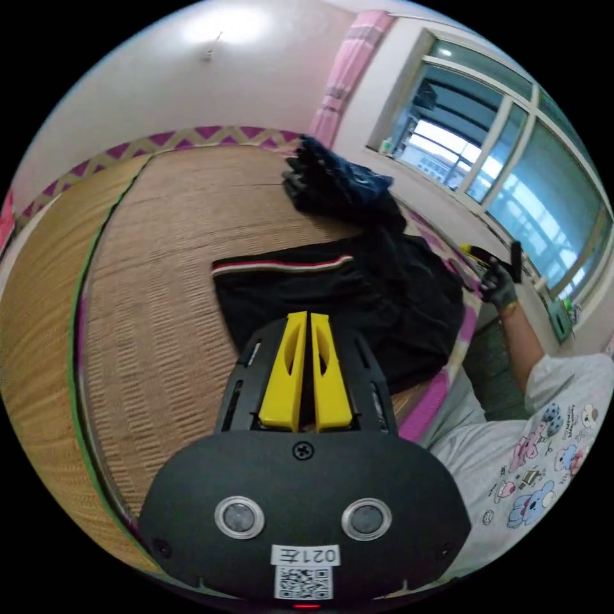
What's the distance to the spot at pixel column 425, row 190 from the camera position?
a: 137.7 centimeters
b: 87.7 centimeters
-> b: 87.7 centimeters
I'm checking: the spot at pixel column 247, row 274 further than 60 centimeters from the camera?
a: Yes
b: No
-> b: No
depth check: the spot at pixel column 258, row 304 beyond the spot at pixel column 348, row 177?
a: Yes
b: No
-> b: No
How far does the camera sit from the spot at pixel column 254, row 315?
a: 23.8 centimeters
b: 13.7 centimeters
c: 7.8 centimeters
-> a: 23.8 centimeters
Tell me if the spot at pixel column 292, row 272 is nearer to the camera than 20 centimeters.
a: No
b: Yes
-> a: No
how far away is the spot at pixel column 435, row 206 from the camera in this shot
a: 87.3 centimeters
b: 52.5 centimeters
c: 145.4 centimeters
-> a: 87.3 centimeters
